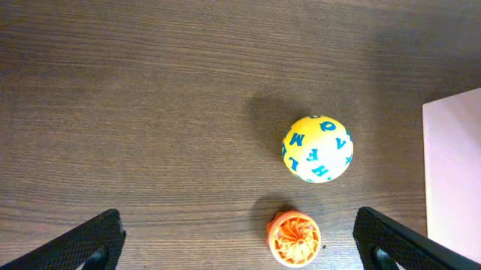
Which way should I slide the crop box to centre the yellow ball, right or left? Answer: right
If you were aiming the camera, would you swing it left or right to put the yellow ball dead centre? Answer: right
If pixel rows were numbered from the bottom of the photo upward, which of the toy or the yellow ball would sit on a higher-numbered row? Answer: the yellow ball
